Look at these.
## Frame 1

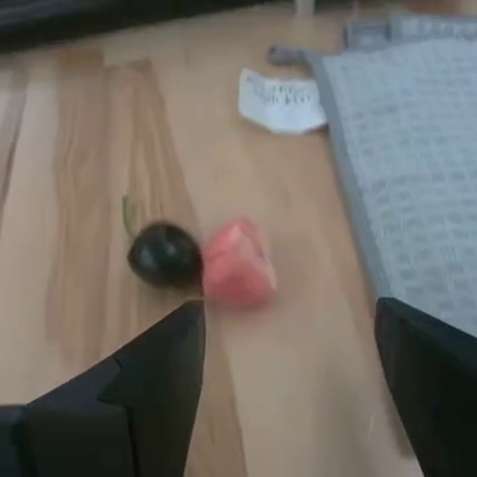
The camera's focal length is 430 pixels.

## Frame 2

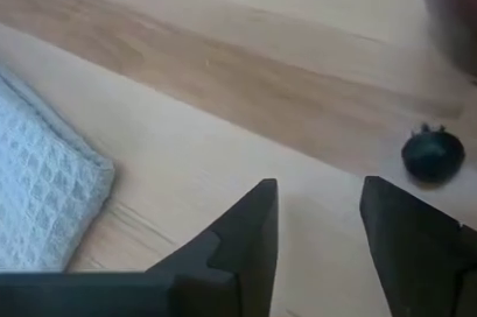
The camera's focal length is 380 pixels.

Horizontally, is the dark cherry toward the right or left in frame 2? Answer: right
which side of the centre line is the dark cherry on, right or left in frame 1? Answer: left
